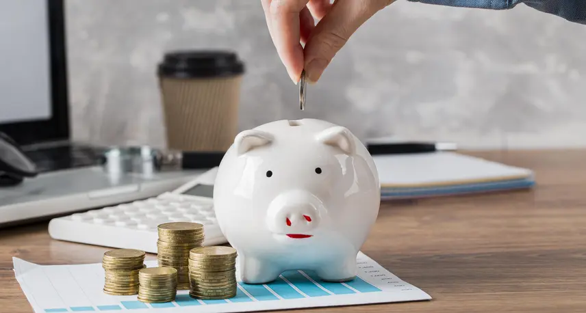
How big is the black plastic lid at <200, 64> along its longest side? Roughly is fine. 84 millimeters
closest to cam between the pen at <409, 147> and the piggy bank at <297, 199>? the piggy bank
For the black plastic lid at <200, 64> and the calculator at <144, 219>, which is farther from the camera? the black plastic lid
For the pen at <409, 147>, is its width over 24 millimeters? no
